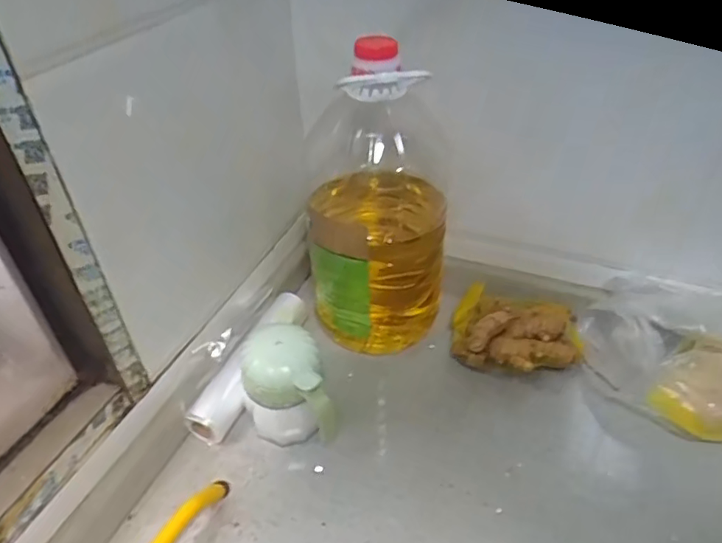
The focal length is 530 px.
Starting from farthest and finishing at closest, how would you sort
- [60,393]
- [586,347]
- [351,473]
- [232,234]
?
[232,234], [586,347], [351,473], [60,393]

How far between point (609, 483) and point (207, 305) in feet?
1.87

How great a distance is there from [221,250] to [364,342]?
259mm

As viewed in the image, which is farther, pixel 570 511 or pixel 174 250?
pixel 174 250

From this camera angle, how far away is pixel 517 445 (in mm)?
557

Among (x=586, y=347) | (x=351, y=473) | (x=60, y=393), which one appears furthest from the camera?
(x=586, y=347)

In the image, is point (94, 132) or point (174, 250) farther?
point (174, 250)

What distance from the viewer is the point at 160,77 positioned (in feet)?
1.97

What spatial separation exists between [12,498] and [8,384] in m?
0.15

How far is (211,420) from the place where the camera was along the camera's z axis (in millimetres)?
538

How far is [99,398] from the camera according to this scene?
47.9 cm

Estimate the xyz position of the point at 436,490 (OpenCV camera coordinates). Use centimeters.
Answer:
(7.4, 21.5, 52.2)

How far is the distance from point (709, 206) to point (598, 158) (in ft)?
0.57

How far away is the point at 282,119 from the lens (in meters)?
0.63

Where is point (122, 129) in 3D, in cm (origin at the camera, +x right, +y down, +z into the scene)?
(-29.4, -17.5, 65.5)

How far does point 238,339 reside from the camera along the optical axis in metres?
0.60

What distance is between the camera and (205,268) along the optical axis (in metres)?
0.76

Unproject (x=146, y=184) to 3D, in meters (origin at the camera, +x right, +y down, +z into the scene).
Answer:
(-0.282, -0.114, 0.701)

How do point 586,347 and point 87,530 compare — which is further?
point 586,347

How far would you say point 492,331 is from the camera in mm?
610

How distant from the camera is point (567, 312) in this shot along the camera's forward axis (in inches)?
26.26

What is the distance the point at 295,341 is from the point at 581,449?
315 mm

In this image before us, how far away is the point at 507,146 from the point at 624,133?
119 mm
